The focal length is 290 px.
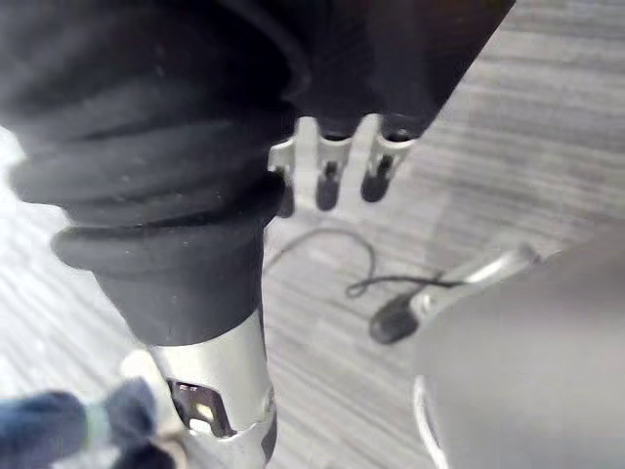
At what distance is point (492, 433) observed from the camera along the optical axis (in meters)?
0.144

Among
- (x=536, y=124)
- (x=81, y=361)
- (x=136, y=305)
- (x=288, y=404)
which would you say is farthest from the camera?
(x=81, y=361)

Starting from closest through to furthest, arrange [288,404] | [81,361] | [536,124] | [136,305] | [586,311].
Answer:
[136,305] → [586,311] → [536,124] → [288,404] → [81,361]

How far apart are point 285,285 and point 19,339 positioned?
121.8cm

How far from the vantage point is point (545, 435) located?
0.122 m

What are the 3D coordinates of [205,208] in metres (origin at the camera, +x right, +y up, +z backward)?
(-0.019, 0.007, -0.057)

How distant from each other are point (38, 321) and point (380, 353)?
1243 mm

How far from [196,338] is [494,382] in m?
0.147

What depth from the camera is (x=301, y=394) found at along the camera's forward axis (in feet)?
2.017

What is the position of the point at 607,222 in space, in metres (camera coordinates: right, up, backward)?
(0.458, 0.037, -0.436)

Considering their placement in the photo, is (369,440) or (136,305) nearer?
(136,305)

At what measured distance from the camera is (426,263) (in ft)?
1.764

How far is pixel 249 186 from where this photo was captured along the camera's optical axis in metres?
0.062

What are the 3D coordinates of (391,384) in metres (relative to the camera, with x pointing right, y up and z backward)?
(0.160, -0.254, -0.544)

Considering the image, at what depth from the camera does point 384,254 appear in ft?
1.874

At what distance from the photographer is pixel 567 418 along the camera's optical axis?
11.5 cm

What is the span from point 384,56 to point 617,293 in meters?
0.129

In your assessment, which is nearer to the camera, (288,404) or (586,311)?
(586,311)

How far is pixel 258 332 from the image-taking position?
8.2cm

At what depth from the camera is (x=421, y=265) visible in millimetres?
541

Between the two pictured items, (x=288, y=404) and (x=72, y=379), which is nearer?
(x=288, y=404)

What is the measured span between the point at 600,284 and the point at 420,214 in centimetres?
44.3

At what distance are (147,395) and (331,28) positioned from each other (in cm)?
90.5
